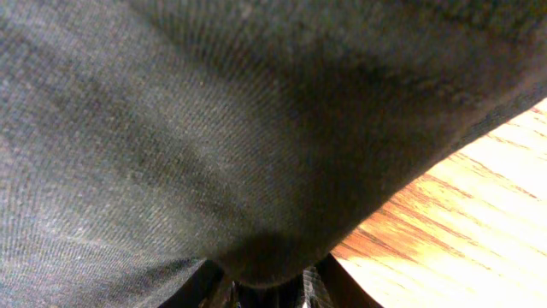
The three-part move needed to put the fingertips on the black cloth at pixel (x=220, y=123) is 1.2 cm to the left, 5.0 cm up and 0.8 cm back.
